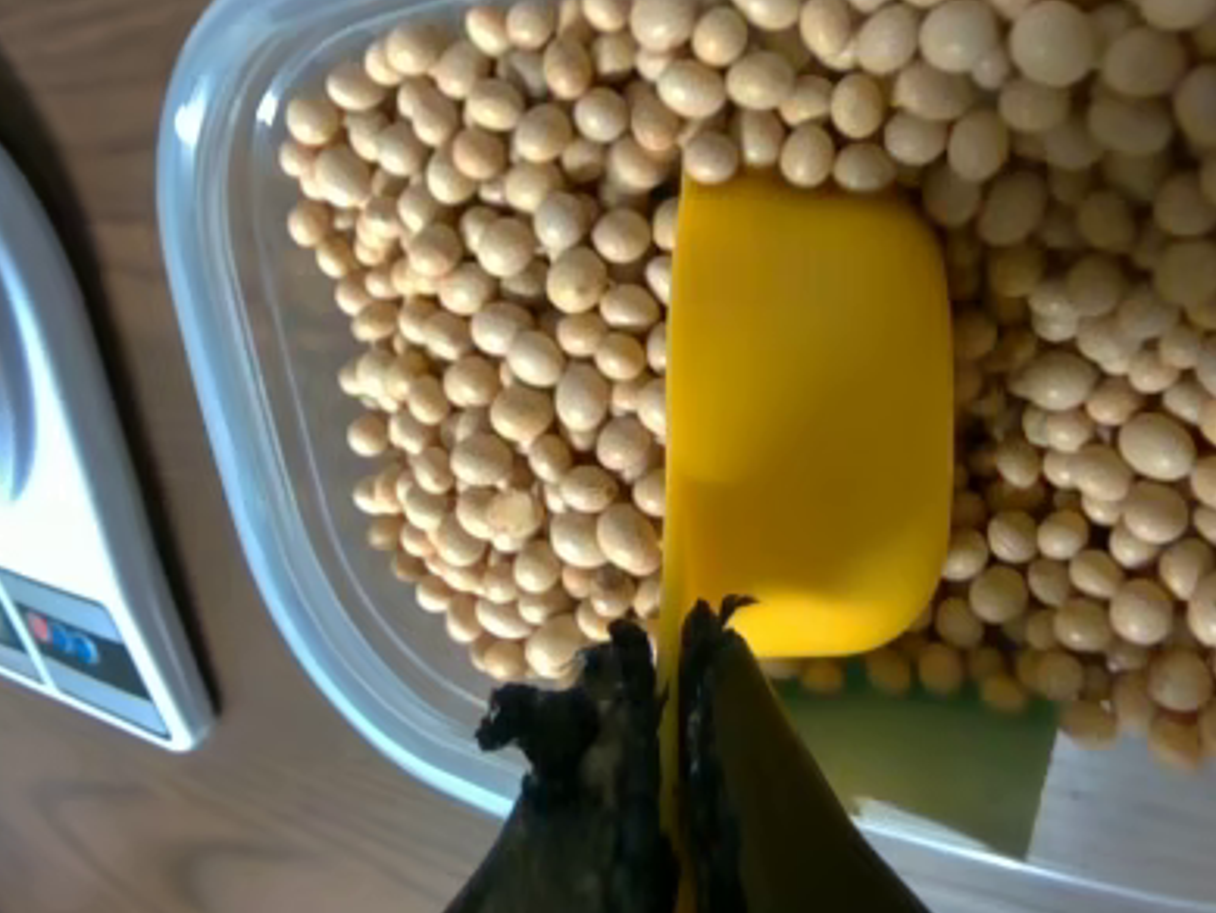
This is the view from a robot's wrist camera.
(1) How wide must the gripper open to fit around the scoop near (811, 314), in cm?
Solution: 3.0 cm.
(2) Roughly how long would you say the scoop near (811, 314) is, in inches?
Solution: 2.0 in.
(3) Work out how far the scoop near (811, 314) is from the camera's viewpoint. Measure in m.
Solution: 0.107 m.
